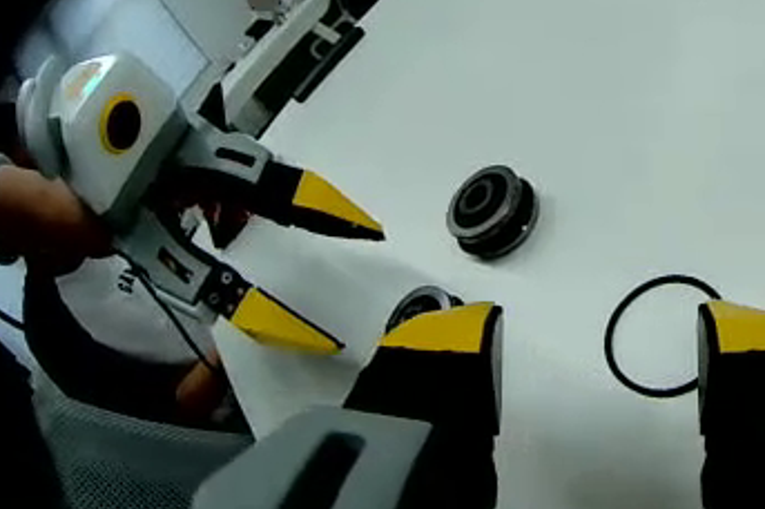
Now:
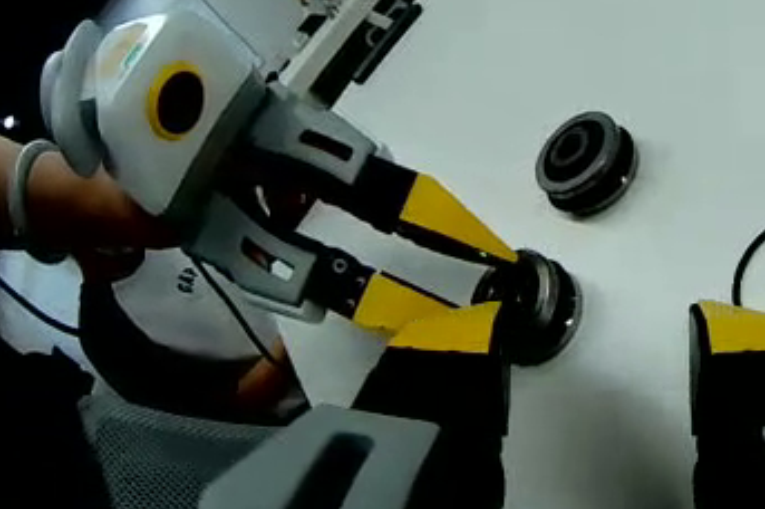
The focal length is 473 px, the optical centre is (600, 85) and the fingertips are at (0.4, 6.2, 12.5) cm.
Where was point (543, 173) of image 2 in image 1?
[452, 218]
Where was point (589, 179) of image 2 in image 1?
[492, 227]
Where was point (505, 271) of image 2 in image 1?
[417, 302]
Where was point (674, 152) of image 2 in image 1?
[570, 207]
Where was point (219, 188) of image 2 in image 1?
[146, 202]
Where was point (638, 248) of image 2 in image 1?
[535, 291]
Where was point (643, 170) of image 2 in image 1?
[542, 221]
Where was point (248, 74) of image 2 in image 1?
[174, 110]
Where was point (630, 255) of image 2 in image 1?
[527, 296]
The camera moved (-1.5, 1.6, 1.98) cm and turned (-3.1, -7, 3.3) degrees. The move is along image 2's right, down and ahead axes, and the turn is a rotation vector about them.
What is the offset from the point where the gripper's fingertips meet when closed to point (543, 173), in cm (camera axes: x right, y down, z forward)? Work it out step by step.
In image 1: (452, 218)
Lens distortion: too large to triangulate
Depth by eye ~ 19.4 cm
Right of the camera = (x - centre x) * depth / focal length = (543 - 600) * 19.4 / 473 = -2.3 cm
Down from the camera = (y - centre y) * depth / focal length = (173 - 85) * 19.4 / 473 = 3.6 cm
From the fingertips = (right, down, depth) - fingertips = (-2.3, 3.6, 19.4) - (0.4, 6.2, 12.5) = (-2.7, -2.6, 6.9) cm
Would closing now pinch that exact spot? no
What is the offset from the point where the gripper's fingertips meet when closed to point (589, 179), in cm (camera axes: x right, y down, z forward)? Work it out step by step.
In image 1: (492, 227)
Lens distortion: too large to triangulate
Depth by eye ~ 17.7 cm
Right of the camera = (x - centre x) * depth / focal length = (589 - 600) * 17.7 / 473 = -0.4 cm
Down from the camera = (y - centre y) * depth / focal length = (179 - 85) * 17.7 / 473 = 3.5 cm
From the fingertips = (right, down, depth) - fingertips = (-0.4, 3.5, 17.7) - (0.4, 6.2, 12.5) = (-0.8, -2.7, 5.2) cm
Would closing now pinch that exact spot? no
